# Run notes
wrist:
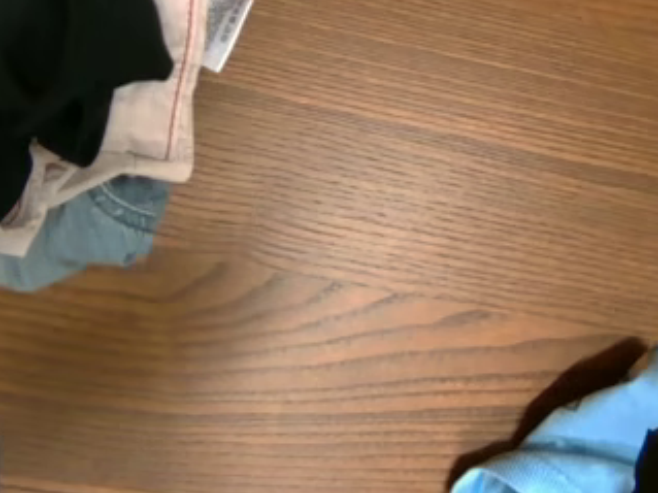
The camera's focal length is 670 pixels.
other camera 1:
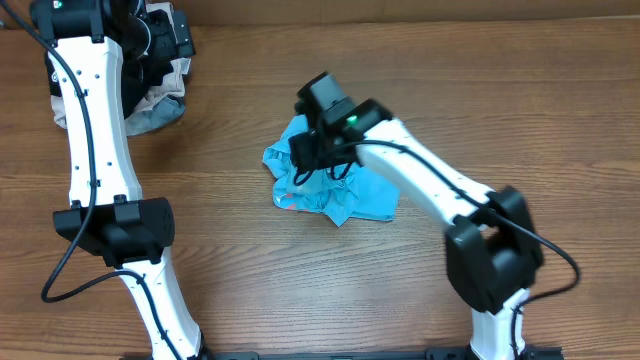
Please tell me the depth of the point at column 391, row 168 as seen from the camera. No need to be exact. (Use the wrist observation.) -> 14 inches.
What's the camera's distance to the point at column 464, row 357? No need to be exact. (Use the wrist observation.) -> 15 inches.
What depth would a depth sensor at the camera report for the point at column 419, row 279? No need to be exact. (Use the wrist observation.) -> 14 inches.
